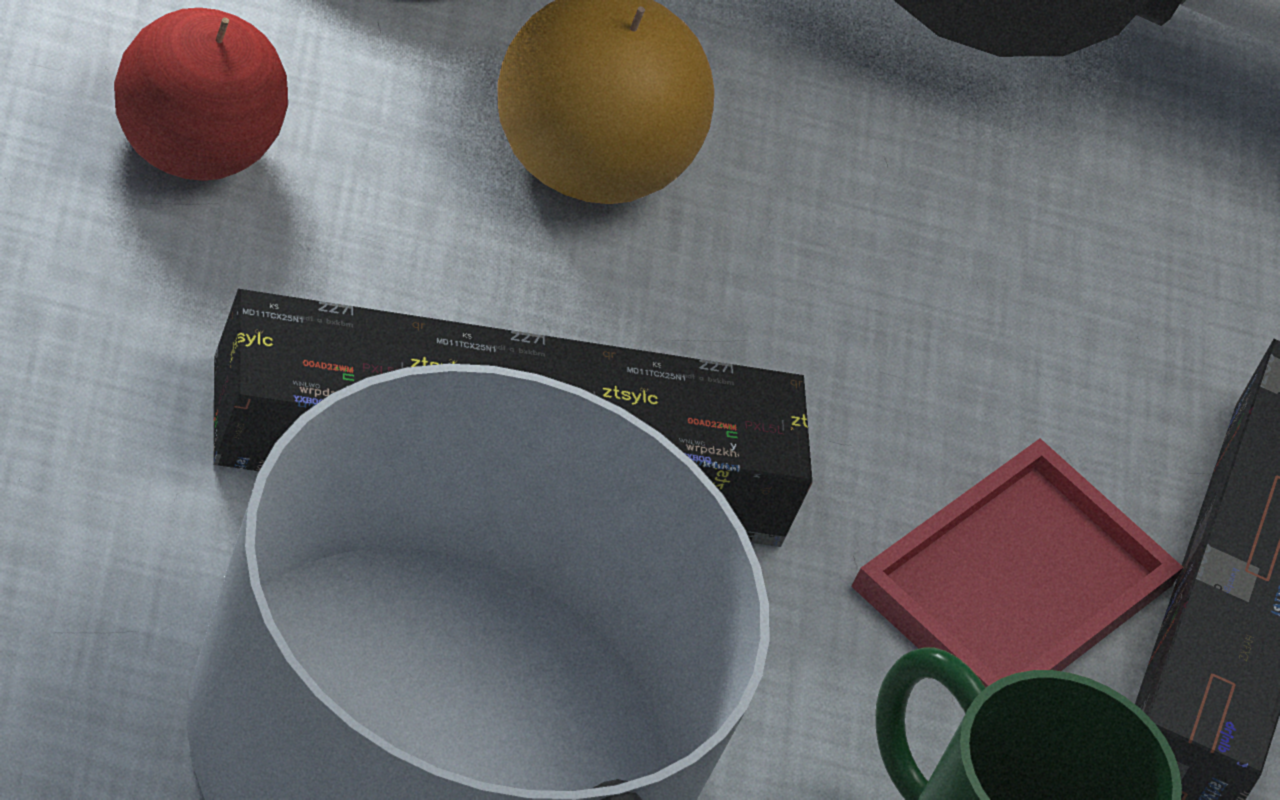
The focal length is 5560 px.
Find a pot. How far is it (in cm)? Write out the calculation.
Position in the image: (477, 604)
Opposite edges: (223, 582), (763, 582)
Size in pixels = 763 - 223 = 540 px
True size ~ 17.2 cm
Depth = focal length * true size / size in pixels = 5560 * 17.2 / 540 = 177.1 cm
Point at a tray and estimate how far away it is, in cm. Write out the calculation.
Position in the image: (1019, 570)
Opposite edges: (957, 498), (1078, 656)
Size in pixels = sqrt((1078 - 957)**2 + (656 - 498)**2) = 199 px
True size ~ 7.2 cm
Depth = focal length * true size / size in pixels = 5560 * 7.2 / 199 = 201.2 cm
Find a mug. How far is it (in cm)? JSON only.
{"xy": [1026, 738], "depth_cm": 180.2}
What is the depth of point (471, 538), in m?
1.851
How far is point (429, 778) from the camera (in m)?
1.682
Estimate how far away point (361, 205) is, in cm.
195.1
